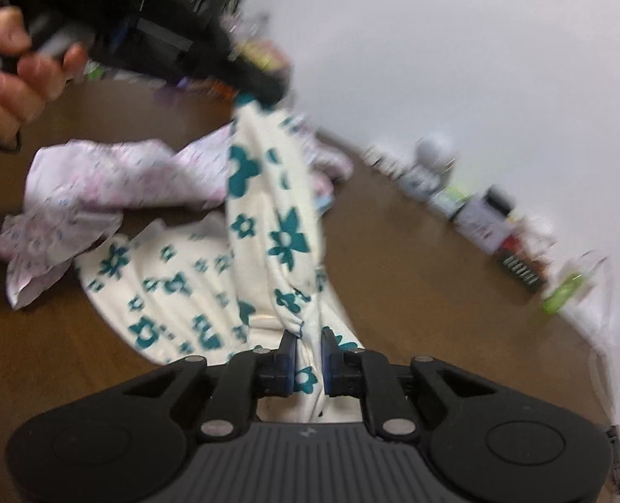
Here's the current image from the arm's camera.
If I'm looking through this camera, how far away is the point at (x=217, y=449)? About 48 mm
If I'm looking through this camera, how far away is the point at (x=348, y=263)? About 342 mm
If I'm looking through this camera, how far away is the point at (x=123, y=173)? About 282 mm
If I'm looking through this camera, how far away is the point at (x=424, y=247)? About 435 mm
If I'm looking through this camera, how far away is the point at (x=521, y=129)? About 471 mm
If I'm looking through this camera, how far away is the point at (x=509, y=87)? About 457 mm
